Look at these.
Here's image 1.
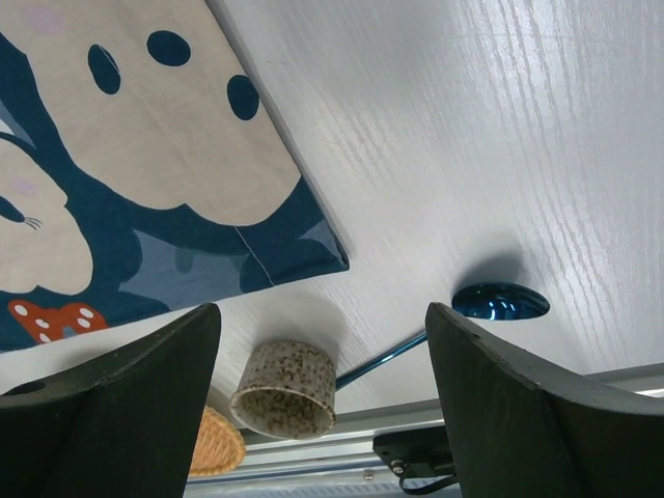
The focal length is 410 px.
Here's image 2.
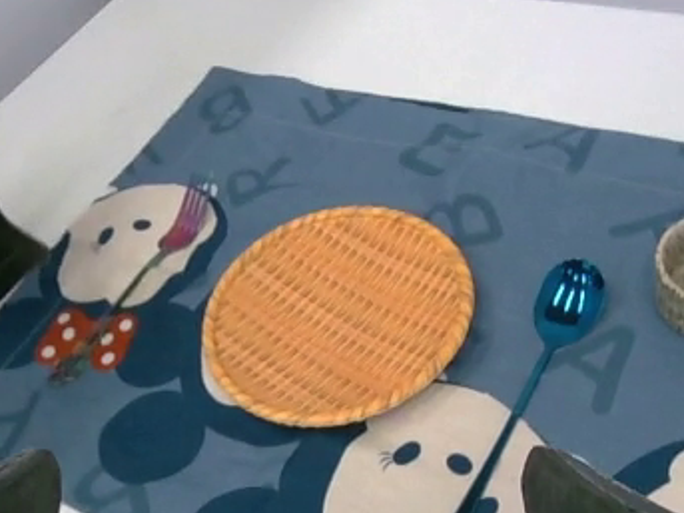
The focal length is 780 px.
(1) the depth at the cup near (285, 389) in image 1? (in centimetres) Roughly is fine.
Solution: I'd say 25 centimetres.
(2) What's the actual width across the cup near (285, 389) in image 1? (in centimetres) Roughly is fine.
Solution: Around 6 centimetres across.
